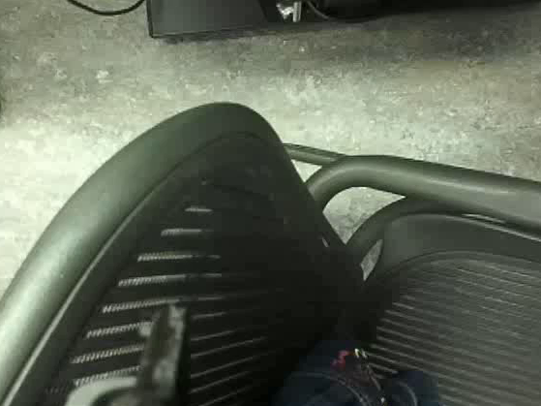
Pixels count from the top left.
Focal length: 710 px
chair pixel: (x=421, y=316)
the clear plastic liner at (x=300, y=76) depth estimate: not in this picture
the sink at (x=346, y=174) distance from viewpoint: not in this picture
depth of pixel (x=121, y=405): 11.2 centimeters
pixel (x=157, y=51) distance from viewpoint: 117.9 centimeters
